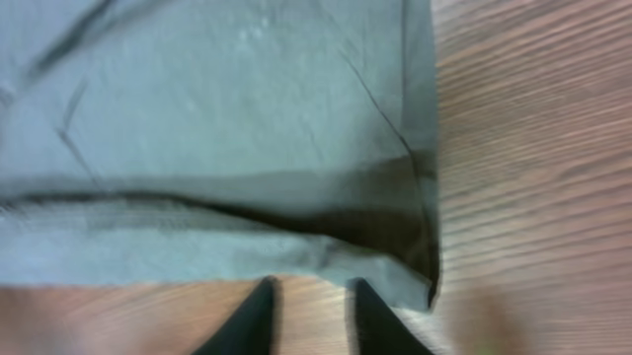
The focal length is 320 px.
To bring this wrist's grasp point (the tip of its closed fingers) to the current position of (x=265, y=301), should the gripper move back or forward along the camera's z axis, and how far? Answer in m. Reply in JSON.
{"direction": "back", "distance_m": 0.019}

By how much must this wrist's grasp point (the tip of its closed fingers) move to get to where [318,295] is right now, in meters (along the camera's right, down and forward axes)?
(0.005, 0.066, 0.176)

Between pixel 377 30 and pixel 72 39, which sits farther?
pixel 72 39

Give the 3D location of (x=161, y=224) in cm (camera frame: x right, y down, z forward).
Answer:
(-12.1, 3.9, 25.5)

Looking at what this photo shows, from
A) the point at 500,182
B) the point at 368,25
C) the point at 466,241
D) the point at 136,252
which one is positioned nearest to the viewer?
the point at 368,25

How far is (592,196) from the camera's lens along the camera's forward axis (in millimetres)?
189

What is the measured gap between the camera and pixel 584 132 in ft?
0.580

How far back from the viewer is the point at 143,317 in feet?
1.118

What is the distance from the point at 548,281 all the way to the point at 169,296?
0.323 m

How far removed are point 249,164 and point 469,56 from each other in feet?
0.503

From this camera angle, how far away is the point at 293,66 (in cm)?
19.2

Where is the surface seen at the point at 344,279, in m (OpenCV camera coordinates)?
(0.024, 0.079, 0.245)

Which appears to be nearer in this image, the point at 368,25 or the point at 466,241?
the point at 368,25

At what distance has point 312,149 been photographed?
214 millimetres

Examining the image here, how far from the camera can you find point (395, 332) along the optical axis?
61 mm

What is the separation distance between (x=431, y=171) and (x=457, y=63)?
6.6cm

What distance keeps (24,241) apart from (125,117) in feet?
0.577

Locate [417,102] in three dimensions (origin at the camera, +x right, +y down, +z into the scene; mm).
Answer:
(61, -44, 188)

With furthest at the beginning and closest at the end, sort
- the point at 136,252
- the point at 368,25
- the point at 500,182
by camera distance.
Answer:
1. the point at 136,252
2. the point at 500,182
3. the point at 368,25

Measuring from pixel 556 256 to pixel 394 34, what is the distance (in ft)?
0.583

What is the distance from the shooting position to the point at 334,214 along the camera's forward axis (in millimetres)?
232

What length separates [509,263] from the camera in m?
0.218

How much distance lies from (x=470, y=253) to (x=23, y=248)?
39.1 cm

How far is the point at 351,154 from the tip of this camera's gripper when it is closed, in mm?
128

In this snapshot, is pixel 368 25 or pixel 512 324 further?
pixel 512 324

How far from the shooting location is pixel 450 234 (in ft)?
0.720

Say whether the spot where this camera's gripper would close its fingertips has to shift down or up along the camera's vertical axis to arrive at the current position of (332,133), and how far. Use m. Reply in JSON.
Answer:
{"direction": "up", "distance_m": 0.062}
